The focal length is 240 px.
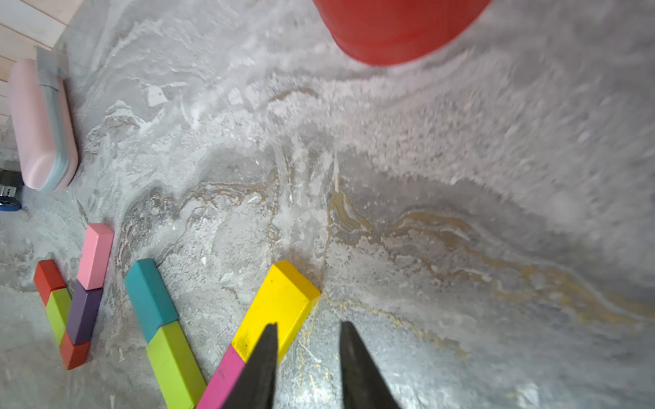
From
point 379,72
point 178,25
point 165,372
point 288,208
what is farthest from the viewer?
point 178,25

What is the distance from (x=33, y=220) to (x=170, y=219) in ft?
1.222

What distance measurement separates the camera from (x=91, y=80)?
0.290 meters

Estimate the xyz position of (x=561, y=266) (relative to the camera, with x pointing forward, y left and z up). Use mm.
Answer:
(104, -93, -23)

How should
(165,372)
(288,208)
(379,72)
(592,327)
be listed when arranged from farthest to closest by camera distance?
(165,372), (288,208), (379,72), (592,327)

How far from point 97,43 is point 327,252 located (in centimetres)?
39.4

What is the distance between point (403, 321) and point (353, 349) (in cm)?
6.0

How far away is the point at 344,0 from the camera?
96 millimetres

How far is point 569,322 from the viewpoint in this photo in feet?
0.337

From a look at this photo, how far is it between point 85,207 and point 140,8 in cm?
22.8

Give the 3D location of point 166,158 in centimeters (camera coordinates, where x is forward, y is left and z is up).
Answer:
(21.6, 15.1, 4.1)

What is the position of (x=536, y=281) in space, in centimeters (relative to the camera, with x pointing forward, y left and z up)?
(10.7, -8.5, -2.9)

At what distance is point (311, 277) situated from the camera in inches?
5.89

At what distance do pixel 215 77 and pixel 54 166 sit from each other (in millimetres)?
251

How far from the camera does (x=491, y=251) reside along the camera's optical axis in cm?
11.3

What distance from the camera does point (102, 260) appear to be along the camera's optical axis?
248mm

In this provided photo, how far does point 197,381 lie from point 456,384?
0.173 m

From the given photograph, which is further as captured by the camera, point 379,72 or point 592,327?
point 379,72

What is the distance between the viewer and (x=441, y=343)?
4.73 inches

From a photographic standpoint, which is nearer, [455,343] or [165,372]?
[455,343]

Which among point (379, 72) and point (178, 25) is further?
point (178, 25)

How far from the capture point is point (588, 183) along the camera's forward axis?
10.2 cm

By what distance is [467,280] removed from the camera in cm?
11.7
